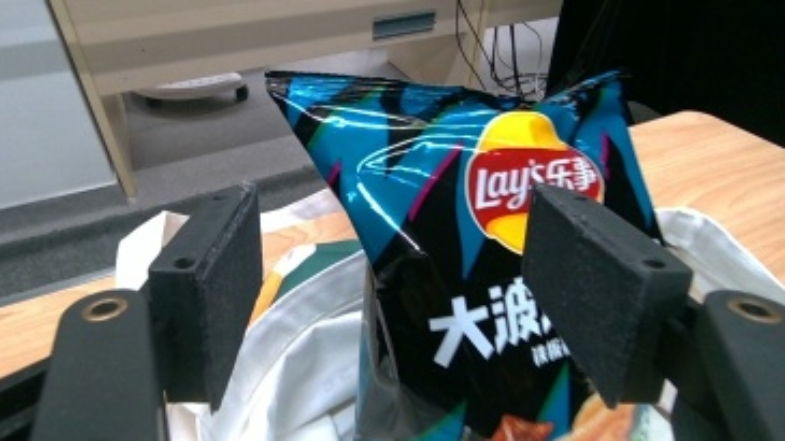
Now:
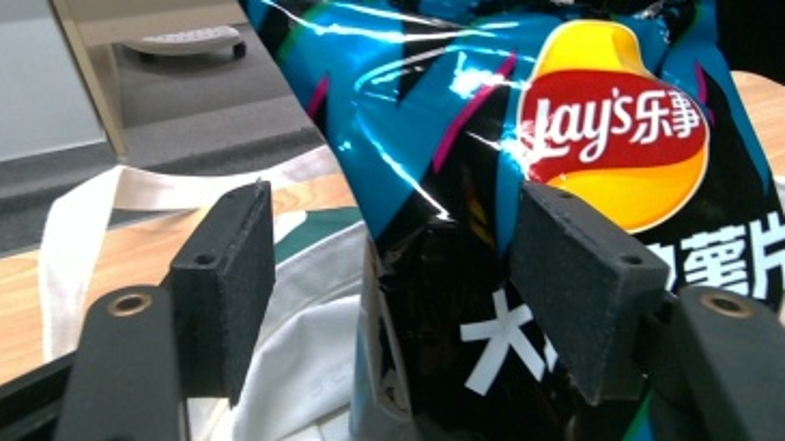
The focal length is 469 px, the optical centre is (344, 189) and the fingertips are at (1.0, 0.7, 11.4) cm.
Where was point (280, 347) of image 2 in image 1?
[299, 352]
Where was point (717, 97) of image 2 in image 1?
[614, 157]
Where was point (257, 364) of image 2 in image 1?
[281, 366]
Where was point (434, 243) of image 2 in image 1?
[410, 266]
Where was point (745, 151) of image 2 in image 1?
[633, 196]
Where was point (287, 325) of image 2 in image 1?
[303, 335]
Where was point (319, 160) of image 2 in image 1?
[323, 201]
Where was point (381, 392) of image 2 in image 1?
[379, 373]
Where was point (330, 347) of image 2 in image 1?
[338, 352]
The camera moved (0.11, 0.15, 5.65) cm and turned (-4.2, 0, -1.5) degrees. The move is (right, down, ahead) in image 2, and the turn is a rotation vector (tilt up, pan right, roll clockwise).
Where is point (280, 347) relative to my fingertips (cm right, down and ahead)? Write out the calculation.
In image 1: (299, 352)
Lens distortion: small
Corrected for the turn = (299, 352) rotated by (4.2, 0, 1.5) degrees = (296, 313)
Shift in y = 313 - 347 = -34 px
Pixels from centre = 313 - 189 = 124 px
Depth = (focal length * move down - pixels from centre * move ahead) / shift = (469 * 0.15 - 124 * 5.65) / (-34) = (70.35 - 700.6) / (-34) = -630.25 / (-34) = 18.5 cm
Right of the camera = (x - centre x) * depth / focal length = (280 - 344) * 18.5 / 469 = -2.5 cm
Down from the camera = (y - centre y) * depth / focal length = (347 - 189) * 18.5 / 469 = 6.2 cm
From the fingertips = (right, down, depth) - fingertips = (-2.5, 6.2, 18.5) - (1.0, 0.7, 11.4) = (-3.5, 5.5, 7.1) cm
Would the fingertips close on that exact spot? no
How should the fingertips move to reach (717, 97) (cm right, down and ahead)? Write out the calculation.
In image 1: (614, 157)
Lens distortion: small
Corrected for the turn = (614, 157) rotated by (4.2, 0, 1.5) degrees = (617, 129)
Shift in x = 617 - 717 = -100 px
Pixels from centre = 617 - 344 = 273 px
Depth = (focal length * move right - pixels from centre * move ahead) / shift = (469 * 0.11 - 273 * 5.65) / (-100) = (51.59 - 1542.45) / (-100) = -1490.86 / (-100) = 14.9 cm
Right of the camera: about 12.0 cm
Down from the camera: about -3.0 cm
From the fingertips = (right, down, depth) - fingertips = (12.0, -3.0, 14.9) - (1.0, 0.7, 11.4) = (11.0, -3.7, 3.5) cm
Would the fingertips close on that exact spot? no
